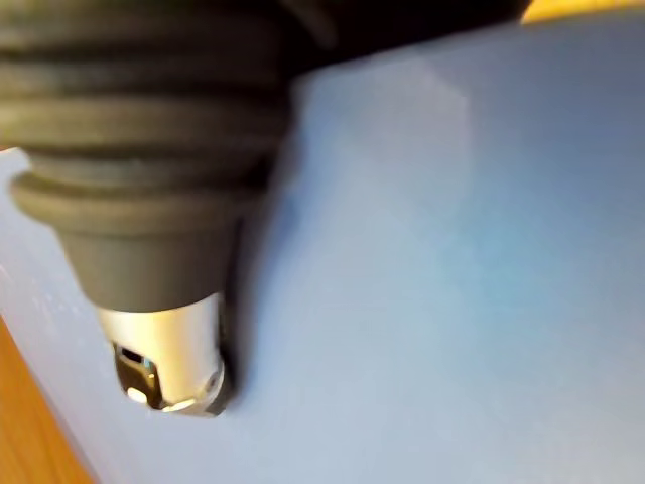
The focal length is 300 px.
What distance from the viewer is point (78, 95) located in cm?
6.1

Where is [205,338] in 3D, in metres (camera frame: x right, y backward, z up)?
(-0.038, -0.106, -0.029)

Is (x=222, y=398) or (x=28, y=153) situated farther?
(x=222, y=398)

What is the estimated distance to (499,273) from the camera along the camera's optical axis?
10.7 centimetres

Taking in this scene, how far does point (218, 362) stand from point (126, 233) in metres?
0.069

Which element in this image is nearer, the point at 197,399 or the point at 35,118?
the point at 35,118

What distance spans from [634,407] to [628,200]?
0.073m

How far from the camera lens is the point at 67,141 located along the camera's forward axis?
6.5 centimetres

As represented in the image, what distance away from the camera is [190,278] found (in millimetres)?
85

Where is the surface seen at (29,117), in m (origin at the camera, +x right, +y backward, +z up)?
(-0.061, -0.064, 0.029)

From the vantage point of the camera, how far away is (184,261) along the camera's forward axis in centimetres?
8.2

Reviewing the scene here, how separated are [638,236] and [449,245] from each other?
0.169 feet

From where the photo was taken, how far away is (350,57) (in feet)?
0.241

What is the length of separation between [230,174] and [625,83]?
109mm

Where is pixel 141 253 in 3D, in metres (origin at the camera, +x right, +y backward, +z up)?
(-0.044, -0.078, 0.000)

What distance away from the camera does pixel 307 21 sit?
0.207ft

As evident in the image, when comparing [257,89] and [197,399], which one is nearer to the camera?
[257,89]

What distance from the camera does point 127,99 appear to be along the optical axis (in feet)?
0.211

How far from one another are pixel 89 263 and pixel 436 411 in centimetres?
14.1

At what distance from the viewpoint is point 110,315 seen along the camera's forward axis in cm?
9.2
